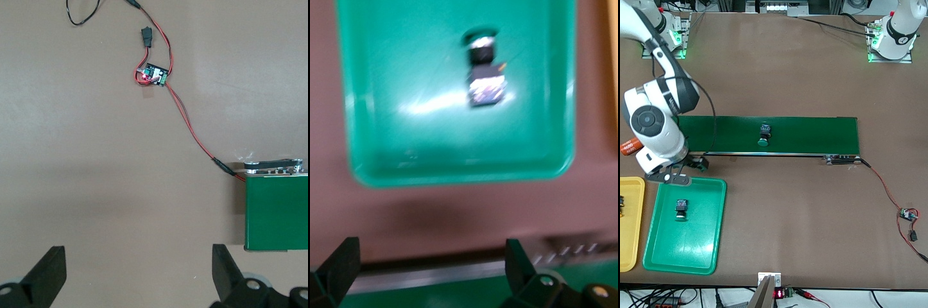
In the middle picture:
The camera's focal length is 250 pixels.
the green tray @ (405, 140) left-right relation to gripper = Left
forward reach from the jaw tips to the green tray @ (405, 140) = 13.9 centimeters
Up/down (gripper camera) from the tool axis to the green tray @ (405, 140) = Up
